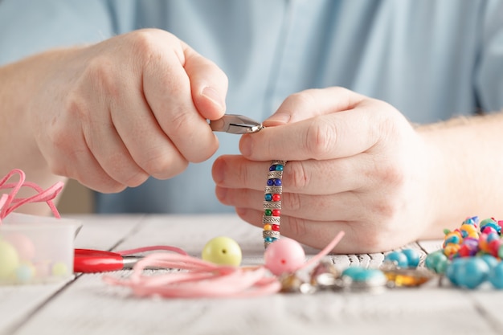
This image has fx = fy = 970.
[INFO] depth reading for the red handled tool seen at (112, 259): 409 millimetres.
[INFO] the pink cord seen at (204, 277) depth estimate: 371 millimetres.
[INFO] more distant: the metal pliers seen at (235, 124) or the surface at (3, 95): The surface at (3, 95).
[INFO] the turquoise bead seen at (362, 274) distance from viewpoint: 358 millimetres.
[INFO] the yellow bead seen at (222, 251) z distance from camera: 398 millimetres.
